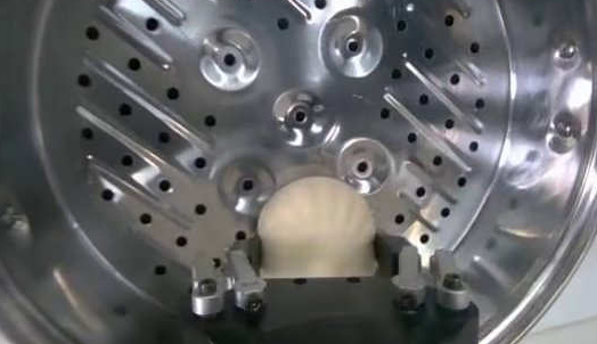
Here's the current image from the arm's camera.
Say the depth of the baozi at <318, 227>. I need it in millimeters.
209 millimeters

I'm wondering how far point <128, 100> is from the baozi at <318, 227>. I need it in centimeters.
12.5 centimeters

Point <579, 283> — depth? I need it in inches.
18.8 inches

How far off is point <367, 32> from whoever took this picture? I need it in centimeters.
22.1 centimeters

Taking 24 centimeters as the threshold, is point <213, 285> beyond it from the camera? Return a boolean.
false

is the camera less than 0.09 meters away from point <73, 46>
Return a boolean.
false

